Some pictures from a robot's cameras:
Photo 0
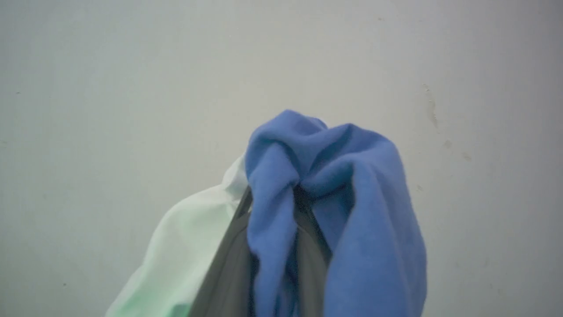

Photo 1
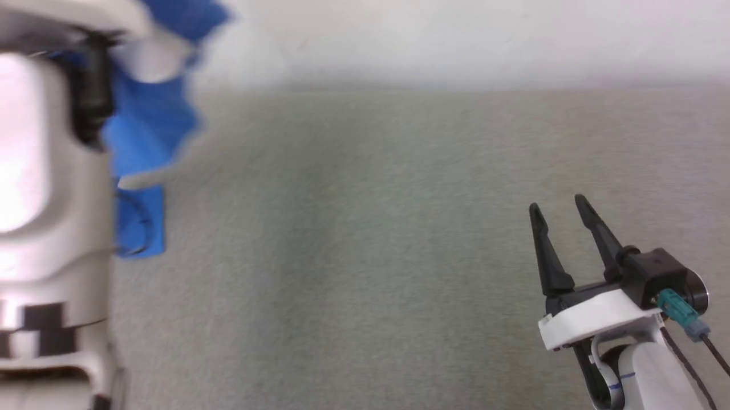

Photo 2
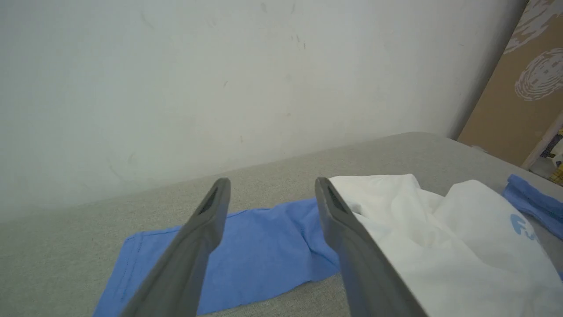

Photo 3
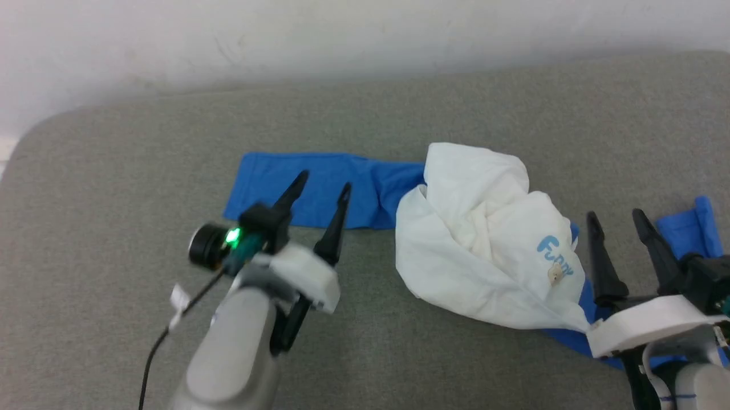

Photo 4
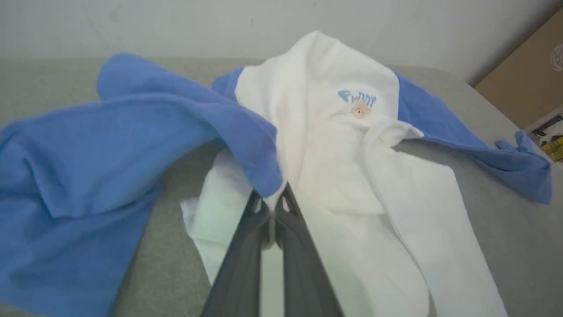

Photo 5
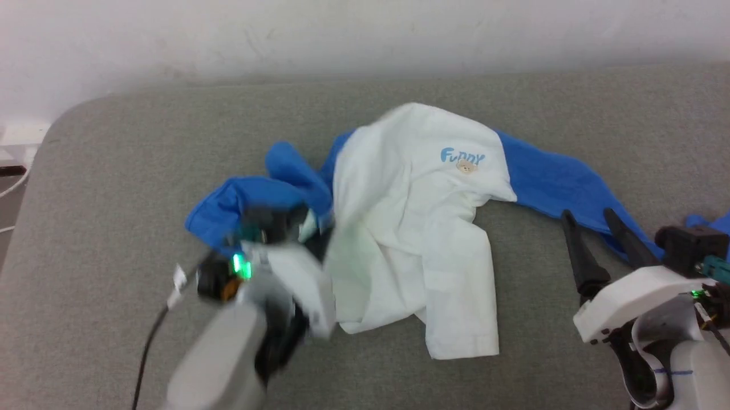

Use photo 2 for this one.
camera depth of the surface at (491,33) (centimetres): 78
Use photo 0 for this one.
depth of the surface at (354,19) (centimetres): 40
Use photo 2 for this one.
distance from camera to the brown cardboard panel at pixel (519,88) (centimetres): 73
